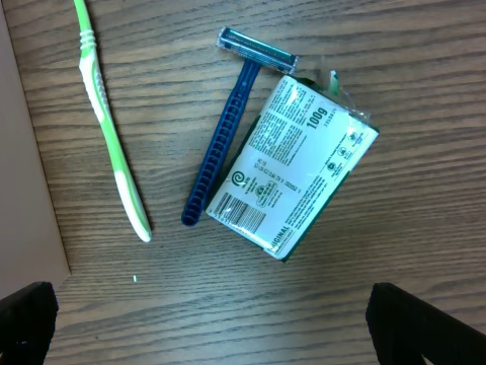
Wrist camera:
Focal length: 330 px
What's the remaining forward stroke to the toothbrush seen at (89, 62) in millimeters?

128 millimeters

fingers -> the blue razor seen at (260, 54): lateral, vertical, depth in millimeters?

28 millimeters right, 60 millimeters up and 112 millimeters forward

How far must the end effector travel sideways and vertically to aim directly at the toothbrush seen at (89, 62) in millimeters?

68 millimeters left and 55 millimeters up

